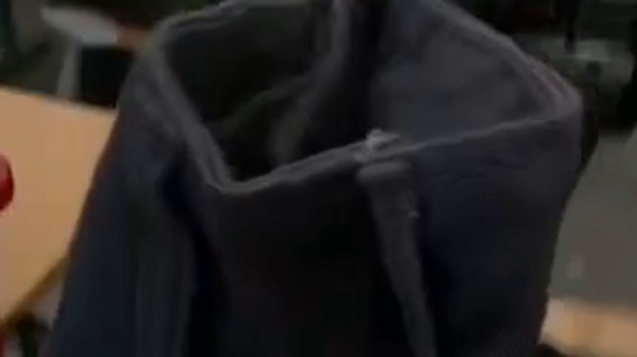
How far from the camera would you say the surface at x=627, y=1 is? Tell me briefly.
=> Close to 26cm.
Is the surface at x=306, y=244 further away from the camera than the surface at x=130, y=325? Yes or no?
=> no
The surface at x=295, y=5 vs the surface at x=63, y=188: is the first one nearer the camera? Yes or no?
=> yes
how far is it the surface at x=156, y=308 to the surface at x=130, y=325
Tell me briefly.
=> Around 1cm.
Between the surface at x=515, y=218 and the surface at x=156, y=308, which is nearer the lens? Tell me briefly.
=> Closer: the surface at x=515, y=218
